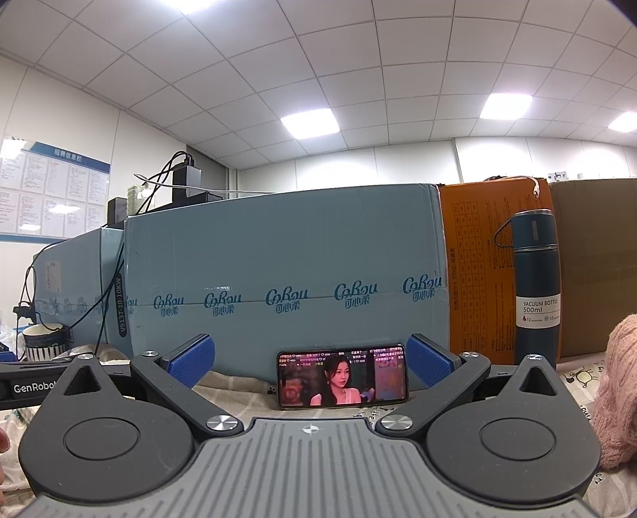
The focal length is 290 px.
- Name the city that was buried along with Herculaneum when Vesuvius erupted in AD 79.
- Pompeii
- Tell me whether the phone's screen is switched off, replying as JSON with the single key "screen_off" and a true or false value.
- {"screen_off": false}
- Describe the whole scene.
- A dark gripper with blue pads faces a phone with a lit screen, propped in front of a large blue box. More boxes, a dark bottle and something pink and fluffy are to the right, while cables and a smaller blue box are to the left. The room has white walls and a tiled ceiling with bright light panels.
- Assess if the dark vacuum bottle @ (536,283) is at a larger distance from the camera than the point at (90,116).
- no
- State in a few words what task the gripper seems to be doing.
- Reaching for a phone
